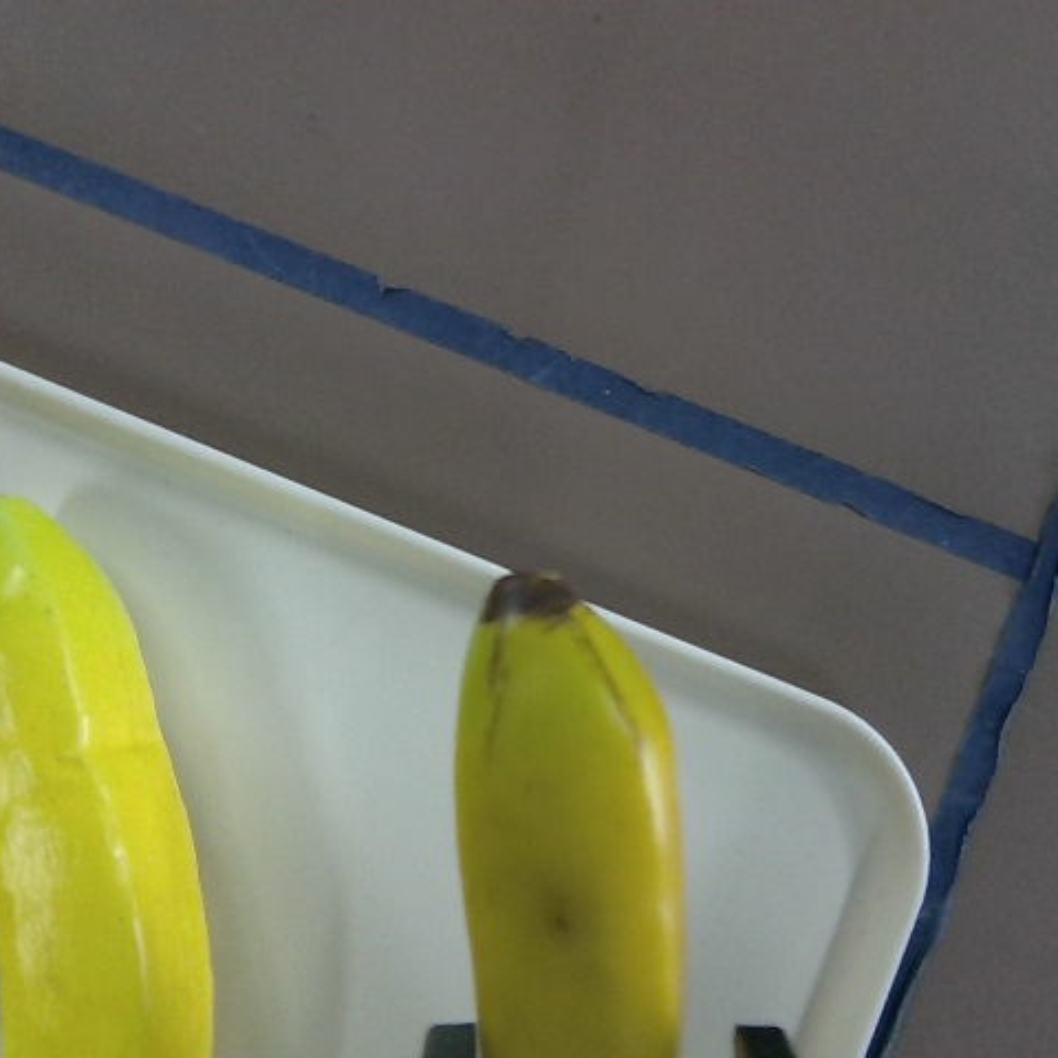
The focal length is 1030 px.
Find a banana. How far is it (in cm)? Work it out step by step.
Pixel: (567, 783)
Edges: (457, 824), (676, 810)
Span in pixels = sqrt((676 - 457)**2 + (824 - 810)**2) = 219 px
Actual span ~ 3.5 cm
Distance from the camera = focal length * actual span / span in pixels = 1030 * 3.5 / 219 = 16.5 cm
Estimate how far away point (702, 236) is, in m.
0.239
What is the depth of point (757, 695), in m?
0.227
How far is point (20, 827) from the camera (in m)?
0.198
